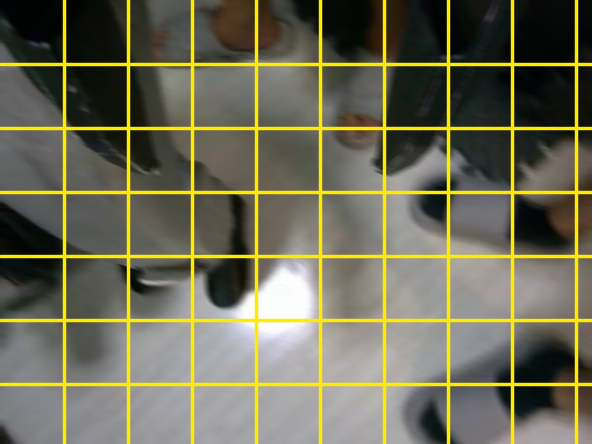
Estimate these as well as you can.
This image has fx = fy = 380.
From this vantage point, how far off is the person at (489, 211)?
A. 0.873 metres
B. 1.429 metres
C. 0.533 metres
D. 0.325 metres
C.
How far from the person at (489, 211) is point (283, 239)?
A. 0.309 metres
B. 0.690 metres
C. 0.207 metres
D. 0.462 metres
A.
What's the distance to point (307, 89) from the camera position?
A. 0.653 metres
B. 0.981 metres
A.
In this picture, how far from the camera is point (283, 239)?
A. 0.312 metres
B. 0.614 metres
B.
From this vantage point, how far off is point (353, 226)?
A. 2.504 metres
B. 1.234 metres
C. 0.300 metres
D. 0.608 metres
D.
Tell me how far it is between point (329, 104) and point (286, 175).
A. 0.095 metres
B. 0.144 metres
B.
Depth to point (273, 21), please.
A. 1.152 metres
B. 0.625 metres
B.
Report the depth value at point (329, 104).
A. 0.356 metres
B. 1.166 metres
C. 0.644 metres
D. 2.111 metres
C.
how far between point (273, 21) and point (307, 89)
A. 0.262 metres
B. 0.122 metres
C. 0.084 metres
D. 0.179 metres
B.
